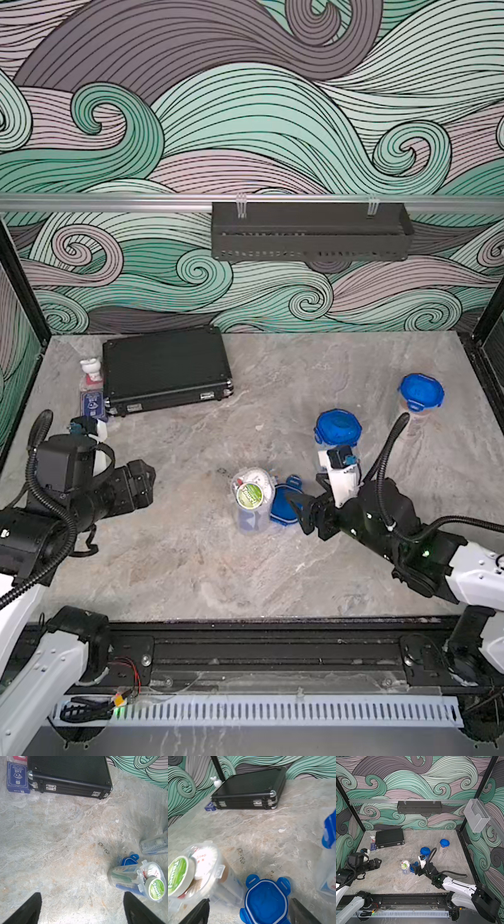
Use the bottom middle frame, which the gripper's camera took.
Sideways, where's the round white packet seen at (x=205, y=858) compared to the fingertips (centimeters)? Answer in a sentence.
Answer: Taken left-right from the claw, the round white packet seen at (x=205, y=858) is located 5.5 cm left.
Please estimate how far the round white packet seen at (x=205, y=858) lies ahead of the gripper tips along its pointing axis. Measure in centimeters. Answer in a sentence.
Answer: Ignoring sideways offset, the round white packet seen at (x=205, y=858) is ahead of the fingertips along the approach axis by 5.0 cm.
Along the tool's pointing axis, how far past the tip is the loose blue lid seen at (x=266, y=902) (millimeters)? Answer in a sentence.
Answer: Only counting the approach direction, the loose blue lid seen at (x=266, y=902) is forward of the fingertip plane by 79 mm.
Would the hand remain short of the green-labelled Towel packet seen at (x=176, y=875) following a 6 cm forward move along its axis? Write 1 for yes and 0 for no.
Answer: 0
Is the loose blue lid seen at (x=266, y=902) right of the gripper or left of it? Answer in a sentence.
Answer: In this image, the loose blue lid seen at (x=266, y=902) sits on the gripper's right.
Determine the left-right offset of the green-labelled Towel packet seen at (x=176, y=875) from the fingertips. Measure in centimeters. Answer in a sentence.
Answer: Laterally, the green-labelled Towel packet seen at (x=176, y=875) lies away from the gripper tips by 8.7 cm left.
